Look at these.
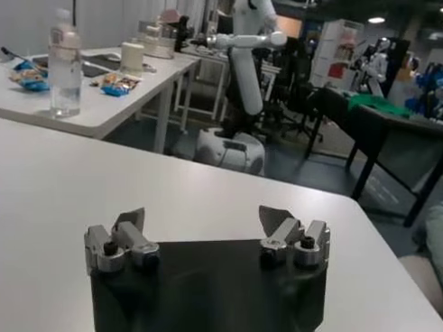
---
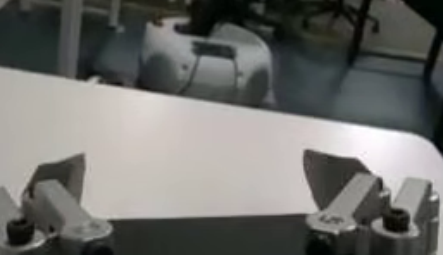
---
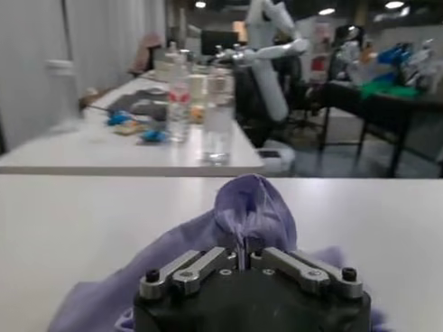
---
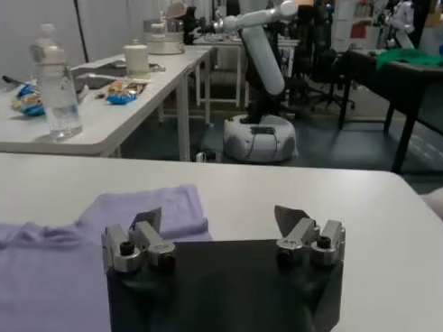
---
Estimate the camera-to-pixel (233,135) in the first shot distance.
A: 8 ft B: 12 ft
A
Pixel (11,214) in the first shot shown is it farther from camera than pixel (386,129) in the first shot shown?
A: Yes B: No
B
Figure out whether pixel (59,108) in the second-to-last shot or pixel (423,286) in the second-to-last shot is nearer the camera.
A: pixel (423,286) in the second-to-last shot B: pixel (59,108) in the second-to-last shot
A
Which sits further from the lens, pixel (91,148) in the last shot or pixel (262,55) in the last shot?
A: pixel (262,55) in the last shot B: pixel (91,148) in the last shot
A
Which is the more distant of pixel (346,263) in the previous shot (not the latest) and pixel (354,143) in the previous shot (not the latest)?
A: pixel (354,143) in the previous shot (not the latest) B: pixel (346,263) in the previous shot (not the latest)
A
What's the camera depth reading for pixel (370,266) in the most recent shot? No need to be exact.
1 ft
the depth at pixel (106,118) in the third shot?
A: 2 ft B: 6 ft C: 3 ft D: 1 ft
C
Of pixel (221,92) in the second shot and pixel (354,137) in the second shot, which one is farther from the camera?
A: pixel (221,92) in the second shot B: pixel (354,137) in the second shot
A
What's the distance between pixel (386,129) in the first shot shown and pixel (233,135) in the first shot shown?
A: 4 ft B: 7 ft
A
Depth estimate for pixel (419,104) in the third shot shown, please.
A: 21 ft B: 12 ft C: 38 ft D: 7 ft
D
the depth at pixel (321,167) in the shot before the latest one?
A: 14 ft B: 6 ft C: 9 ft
C
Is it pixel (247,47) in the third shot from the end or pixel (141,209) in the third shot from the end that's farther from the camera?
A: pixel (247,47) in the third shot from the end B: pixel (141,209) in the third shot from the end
A
